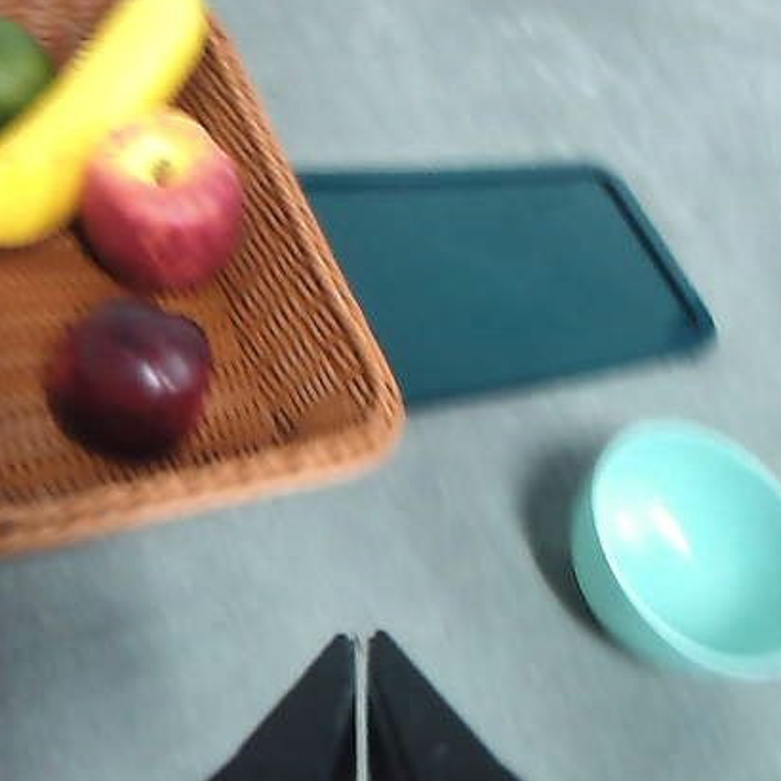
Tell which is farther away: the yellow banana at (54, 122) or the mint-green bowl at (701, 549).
the mint-green bowl

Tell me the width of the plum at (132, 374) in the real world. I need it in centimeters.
~5.9 cm

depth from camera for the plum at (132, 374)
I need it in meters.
~0.321 m

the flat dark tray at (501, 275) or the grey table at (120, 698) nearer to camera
the grey table

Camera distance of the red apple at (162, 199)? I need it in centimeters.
~35.7 cm

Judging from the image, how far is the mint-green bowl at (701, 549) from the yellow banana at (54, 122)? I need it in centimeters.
~37.6 cm

